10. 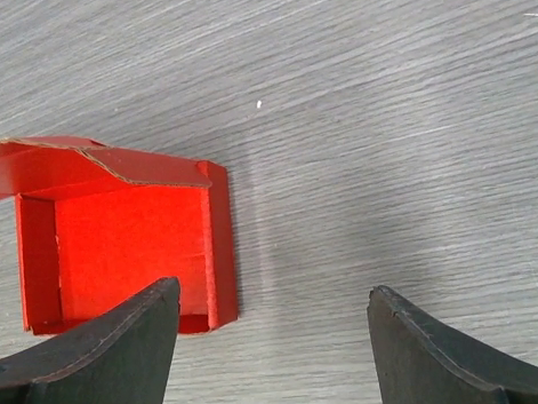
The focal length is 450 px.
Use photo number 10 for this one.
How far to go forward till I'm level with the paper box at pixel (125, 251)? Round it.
3 inches
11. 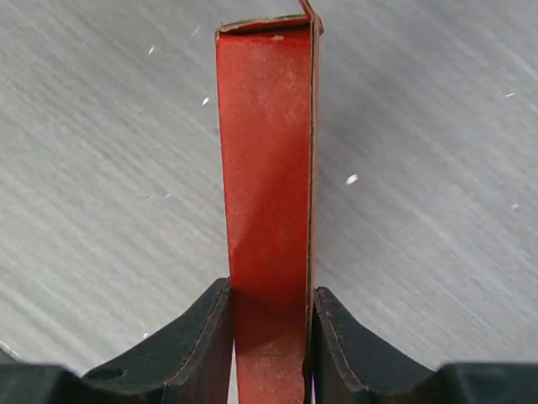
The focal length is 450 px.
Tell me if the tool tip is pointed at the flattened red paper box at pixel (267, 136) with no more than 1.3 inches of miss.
no
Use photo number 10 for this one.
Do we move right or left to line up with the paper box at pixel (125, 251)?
left
